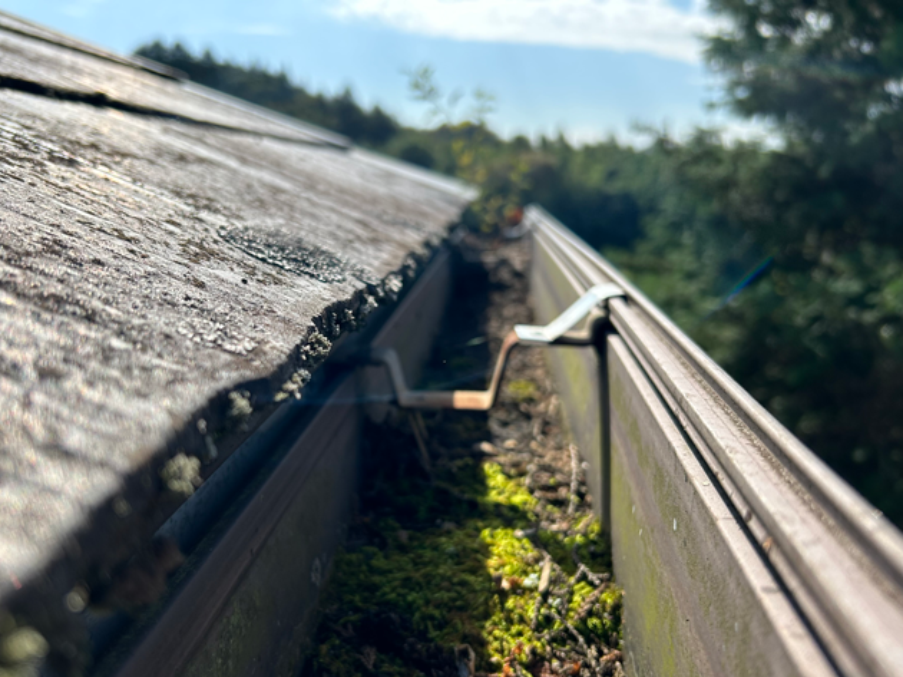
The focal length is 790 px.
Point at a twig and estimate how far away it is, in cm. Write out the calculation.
Pixel: (542, 590)
Endpoints: (532, 630), (549, 555)
Span in pixels = √((549 − 532)² + (630 − 555)²) = 77 px
Actual span ≈ 2.9 cm
Distance from the camera = focal length × actual span ÷ span in pixels = 790 × 2.9 ÷ 77 = 29.8 cm
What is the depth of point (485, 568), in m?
0.308
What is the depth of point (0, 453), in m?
0.124
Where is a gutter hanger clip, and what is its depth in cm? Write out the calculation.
Pixel: (515, 337)
Endpoints: (394, 398), (624, 294)
Span in pixels = √((624 − 394)² + (398 − 294)²) = 252 px
Actual span ≈ 11.2 cm
Distance from the camera = focal length × actual span ÷ span in pixels = 790 × 11.2 ÷ 252 = 35.1 cm
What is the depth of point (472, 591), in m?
0.295
